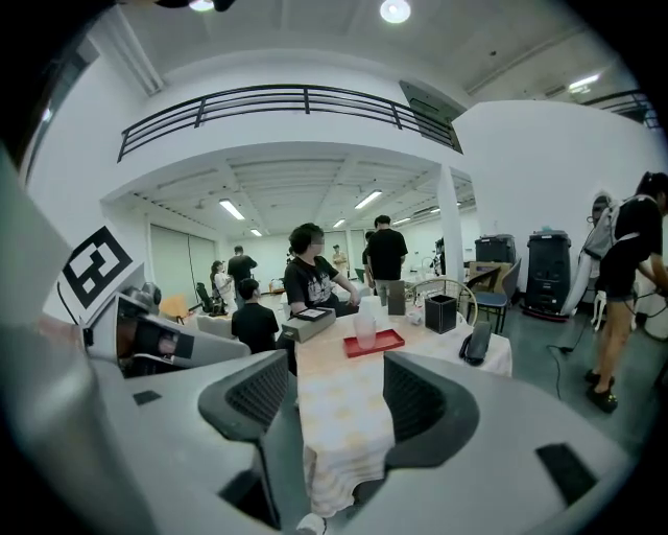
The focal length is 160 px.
**Question:** hey which is further back, the spot at (320,272) or the cup @ (365,332)
**Answer:** the spot at (320,272)

**Question:** Give the pixel coordinates of any tray.
**Answer:** (387,344)

**Question:** What's the camera depth reading for the spot at (438,215)? A rough figure will do. Write numbers in words.
**Answer:** four hundred thirty-one centimetres

